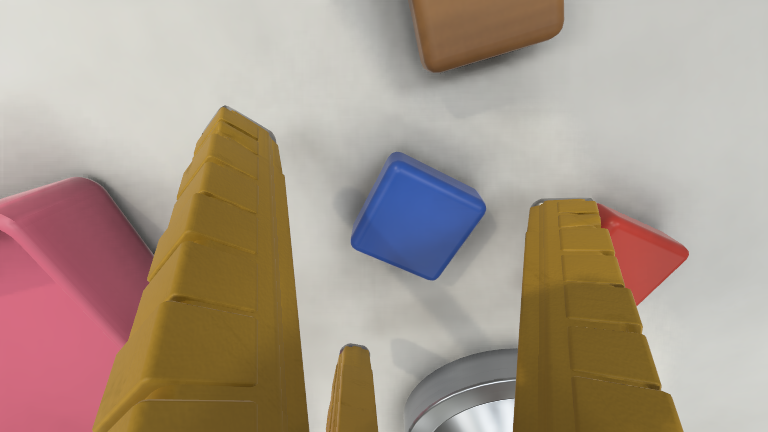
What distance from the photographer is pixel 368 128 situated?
146 millimetres

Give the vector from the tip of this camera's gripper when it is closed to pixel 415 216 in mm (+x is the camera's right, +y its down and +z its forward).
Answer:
(13, -14, 6)

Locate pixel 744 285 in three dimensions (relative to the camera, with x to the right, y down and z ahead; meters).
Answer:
(0.214, 0.041, 0.186)

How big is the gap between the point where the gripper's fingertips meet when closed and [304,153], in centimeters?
6.2

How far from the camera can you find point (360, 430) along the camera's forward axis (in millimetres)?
103

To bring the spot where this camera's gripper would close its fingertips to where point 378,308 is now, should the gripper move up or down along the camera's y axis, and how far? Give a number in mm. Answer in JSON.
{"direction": "down", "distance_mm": 44}

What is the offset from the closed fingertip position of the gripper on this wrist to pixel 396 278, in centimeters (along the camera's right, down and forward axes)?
(0.6, 2.3, 5.1)

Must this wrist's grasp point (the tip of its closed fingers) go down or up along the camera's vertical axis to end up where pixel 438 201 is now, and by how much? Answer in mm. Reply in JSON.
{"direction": "up", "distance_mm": 20}

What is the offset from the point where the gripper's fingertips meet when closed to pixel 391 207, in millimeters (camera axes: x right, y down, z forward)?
(2, -18, 4)

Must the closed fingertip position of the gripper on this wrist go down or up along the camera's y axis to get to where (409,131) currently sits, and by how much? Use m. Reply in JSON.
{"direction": "up", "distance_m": 0.053}

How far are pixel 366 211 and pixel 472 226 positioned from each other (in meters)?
0.05

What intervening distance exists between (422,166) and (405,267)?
50 mm

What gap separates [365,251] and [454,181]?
54mm

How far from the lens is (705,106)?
140mm

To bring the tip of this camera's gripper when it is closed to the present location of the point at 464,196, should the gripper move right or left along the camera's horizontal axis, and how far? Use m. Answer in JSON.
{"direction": "right", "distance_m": 0.034}

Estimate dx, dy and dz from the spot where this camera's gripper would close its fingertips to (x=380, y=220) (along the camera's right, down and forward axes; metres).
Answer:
(-0.003, -0.012, 0.007)

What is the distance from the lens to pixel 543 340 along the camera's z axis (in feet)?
0.23

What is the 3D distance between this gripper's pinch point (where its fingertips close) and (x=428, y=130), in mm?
58

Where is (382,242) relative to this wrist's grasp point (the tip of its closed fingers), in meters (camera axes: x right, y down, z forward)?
(-0.002, -0.001, 0.012)

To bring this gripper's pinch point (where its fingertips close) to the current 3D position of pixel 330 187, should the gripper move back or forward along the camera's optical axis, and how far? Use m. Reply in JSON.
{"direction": "forward", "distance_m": 0.024}
